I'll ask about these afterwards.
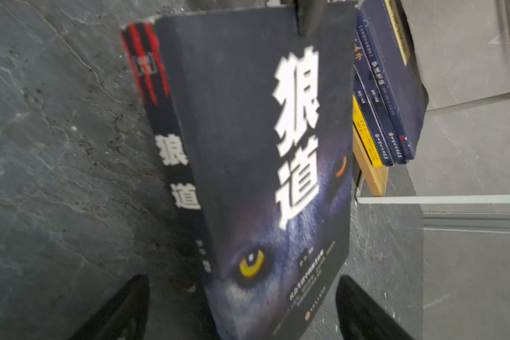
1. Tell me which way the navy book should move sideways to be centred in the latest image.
Left
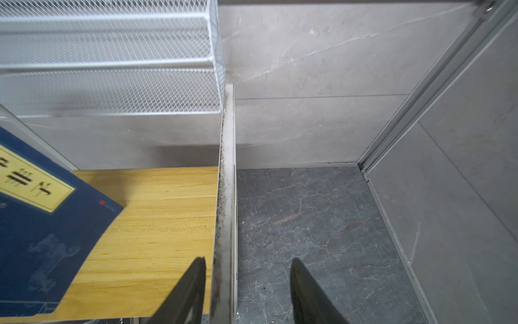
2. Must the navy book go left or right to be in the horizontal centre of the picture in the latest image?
Right
